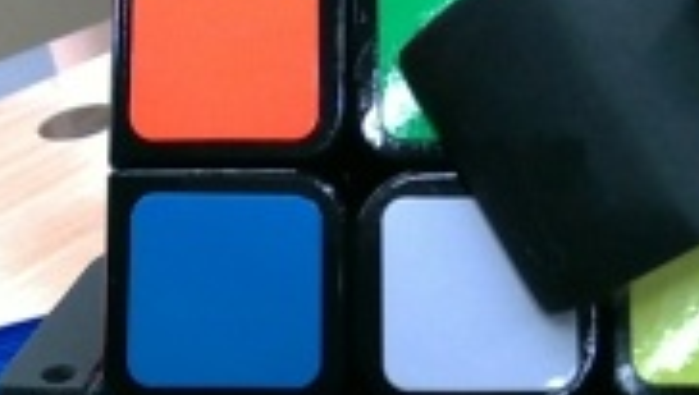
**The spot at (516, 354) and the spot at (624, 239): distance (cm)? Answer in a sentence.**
I'd say 1.6 centimetres.

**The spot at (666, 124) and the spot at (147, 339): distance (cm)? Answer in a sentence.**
I'd say 4.3 centimetres.

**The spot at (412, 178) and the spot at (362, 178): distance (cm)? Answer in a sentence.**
I'd say 0.6 centimetres.

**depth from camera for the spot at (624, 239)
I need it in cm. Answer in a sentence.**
It's roughly 5.4 centimetres from the lens.

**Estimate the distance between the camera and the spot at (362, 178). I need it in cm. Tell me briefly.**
Roughly 7.3 centimetres.

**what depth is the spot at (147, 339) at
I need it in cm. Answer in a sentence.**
Its depth is about 6.8 centimetres.

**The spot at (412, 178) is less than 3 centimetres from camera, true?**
nope

